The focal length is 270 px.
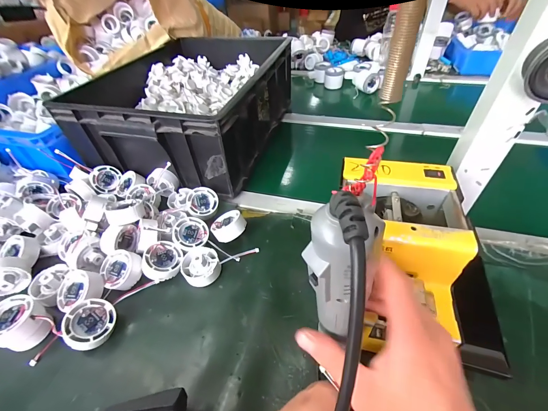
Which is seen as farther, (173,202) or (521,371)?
(173,202)

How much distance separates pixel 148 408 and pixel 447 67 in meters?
1.189

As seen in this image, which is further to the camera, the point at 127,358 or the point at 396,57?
the point at 127,358

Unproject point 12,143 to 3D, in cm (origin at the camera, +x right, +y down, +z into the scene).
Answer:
(-49.9, -11.9, 51.1)

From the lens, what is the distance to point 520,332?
1.046 feet

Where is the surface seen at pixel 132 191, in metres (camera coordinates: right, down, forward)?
(-0.258, -0.026, 0.489)

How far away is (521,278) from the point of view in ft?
1.196

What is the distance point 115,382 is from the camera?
1.009 feet

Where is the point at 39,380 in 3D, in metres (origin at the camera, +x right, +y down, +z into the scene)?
(-0.269, 0.201, 0.307)

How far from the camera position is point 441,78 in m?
0.873

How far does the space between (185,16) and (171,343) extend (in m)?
0.863

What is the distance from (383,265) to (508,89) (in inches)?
9.03

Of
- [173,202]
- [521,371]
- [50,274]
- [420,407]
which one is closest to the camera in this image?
[420,407]

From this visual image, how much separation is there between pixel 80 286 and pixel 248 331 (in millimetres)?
231

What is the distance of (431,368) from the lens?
0.168 meters

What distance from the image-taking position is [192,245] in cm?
41.4

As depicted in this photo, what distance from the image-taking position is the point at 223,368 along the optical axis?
305mm

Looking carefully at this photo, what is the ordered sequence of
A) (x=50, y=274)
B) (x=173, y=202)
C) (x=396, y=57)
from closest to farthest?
(x=396, y=57)
(x=50, y=274)
(x=173, y=202)

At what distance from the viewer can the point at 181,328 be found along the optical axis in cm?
34.5

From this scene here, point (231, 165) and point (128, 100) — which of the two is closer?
point (231, 165)

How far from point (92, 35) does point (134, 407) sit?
1.019m

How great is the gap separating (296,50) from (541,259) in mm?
926

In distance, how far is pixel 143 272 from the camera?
0.383m
